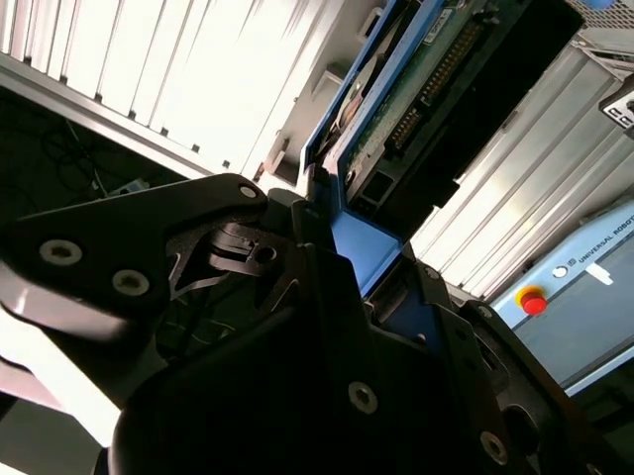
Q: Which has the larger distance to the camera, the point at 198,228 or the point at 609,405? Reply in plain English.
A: The point at 609,405 lies farther out.
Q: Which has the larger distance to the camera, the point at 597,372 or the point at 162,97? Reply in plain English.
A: The point at 597,372 lies farther out.
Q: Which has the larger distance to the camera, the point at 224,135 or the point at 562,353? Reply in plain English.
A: The point at 562,353 lies farther out.
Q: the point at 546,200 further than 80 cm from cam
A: No
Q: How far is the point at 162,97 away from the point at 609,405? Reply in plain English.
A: Roughly 228.6 cm.
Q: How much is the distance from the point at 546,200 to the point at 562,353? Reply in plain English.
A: Estimated: 24.5 cm.
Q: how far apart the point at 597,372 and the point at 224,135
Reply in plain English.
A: approx 63.5 cm
